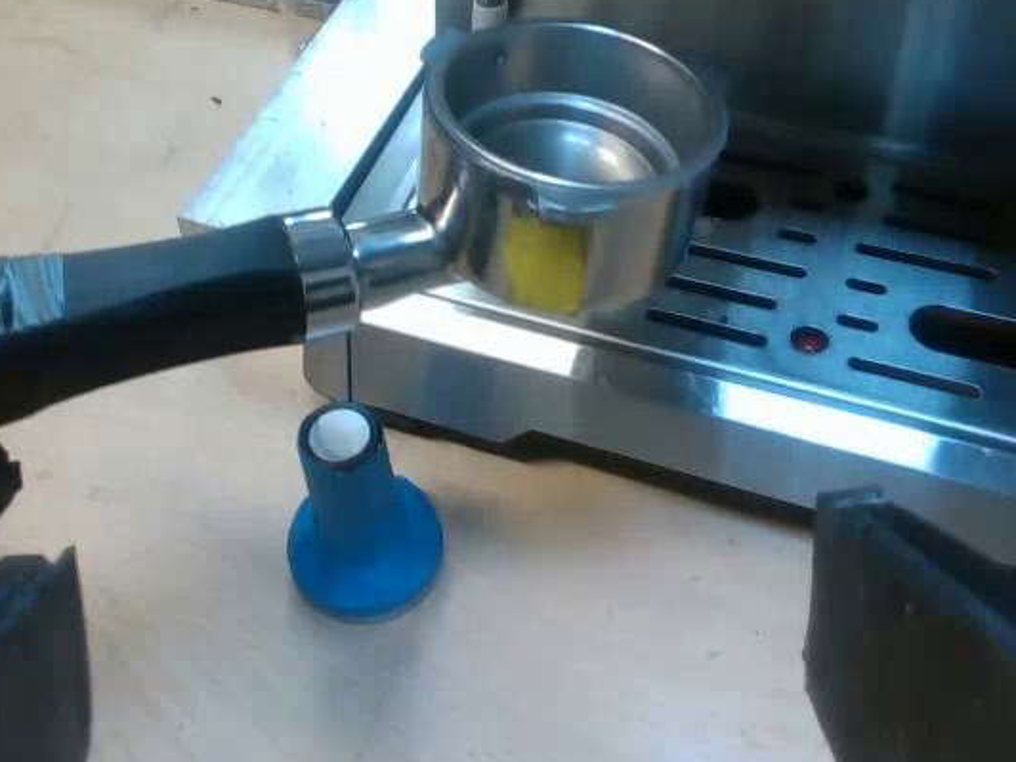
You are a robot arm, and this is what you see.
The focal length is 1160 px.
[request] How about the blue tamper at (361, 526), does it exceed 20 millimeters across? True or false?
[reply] True
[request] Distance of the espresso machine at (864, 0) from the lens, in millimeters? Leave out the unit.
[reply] 370
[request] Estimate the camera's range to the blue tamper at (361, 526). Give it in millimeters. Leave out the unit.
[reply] 346
